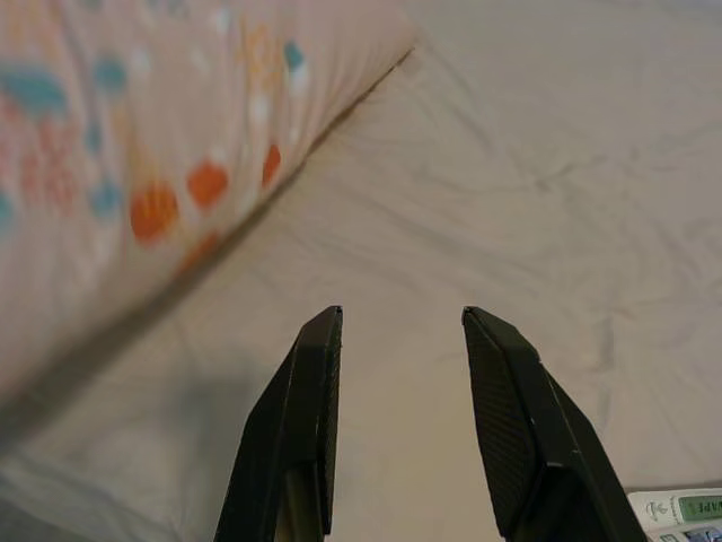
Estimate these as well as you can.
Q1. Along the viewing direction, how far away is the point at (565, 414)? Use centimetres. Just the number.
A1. 7.4

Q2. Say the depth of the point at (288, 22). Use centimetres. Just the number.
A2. 38.7

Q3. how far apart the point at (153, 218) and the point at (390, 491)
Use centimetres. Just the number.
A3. 23.4

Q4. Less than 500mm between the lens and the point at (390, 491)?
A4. yes

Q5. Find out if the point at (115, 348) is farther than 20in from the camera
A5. no

